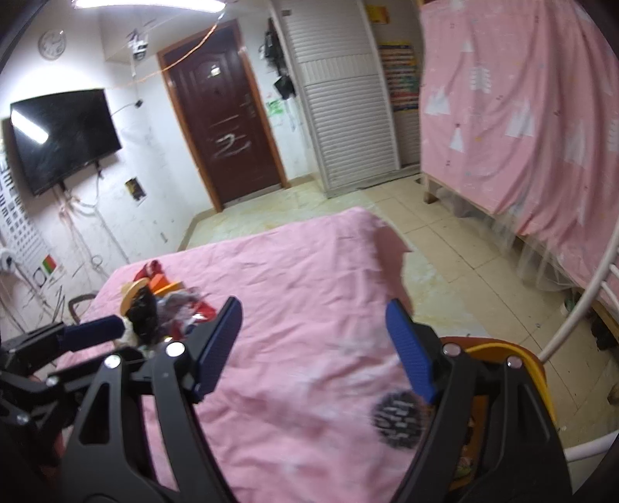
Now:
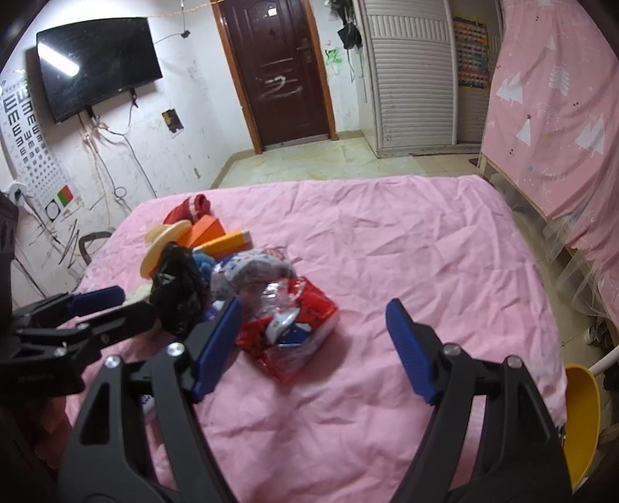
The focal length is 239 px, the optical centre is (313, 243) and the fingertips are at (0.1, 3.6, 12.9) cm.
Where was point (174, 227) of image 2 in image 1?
[138, 282]
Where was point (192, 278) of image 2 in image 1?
[154, 309]
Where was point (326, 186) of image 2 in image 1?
[231, 243]
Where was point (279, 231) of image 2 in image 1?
[201, 279]
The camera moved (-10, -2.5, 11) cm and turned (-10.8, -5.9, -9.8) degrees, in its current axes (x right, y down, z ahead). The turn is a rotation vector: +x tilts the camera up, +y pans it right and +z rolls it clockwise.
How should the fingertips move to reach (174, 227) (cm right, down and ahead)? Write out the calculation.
Match in image 1: (138, 282)
Lens distortion: too large to triangulate
Depth by eye ≈ 19.5 cm
Right of the camera ≈ -13.0 cm
Down from the camera ≈ -1.5 cm
From the fingertips = (right, down, depth) - fingertips = (-13.0, -1.5, 19.5) - (0.1, 3.6, 12.9) = (-13.1, -5.1, 6.6) cm
If I closed now, would that point be between the fingertips? no
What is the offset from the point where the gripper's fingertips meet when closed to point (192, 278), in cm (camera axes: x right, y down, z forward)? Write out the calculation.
Match in image 1: (154, 309)
Lens distortion: too large to triangulate
Depth by eye ≈ 15.3 cm
Right of the camera ≈ -8.6 cm
Down from the camera ≈ 2.5 cm
From the fingertips = (right, down, depth) - fingertips = (-8.6, 2.5, 15.3) - (0.1, 3.6, 12.9) = (-8.7, -1.1, 2.4) cm
If I closed now, would that point be between the fingertips? no
